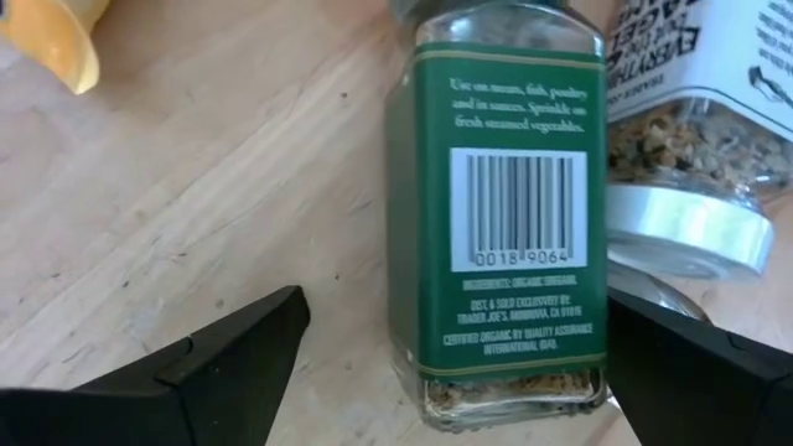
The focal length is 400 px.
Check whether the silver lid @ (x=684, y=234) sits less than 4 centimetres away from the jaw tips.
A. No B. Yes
A

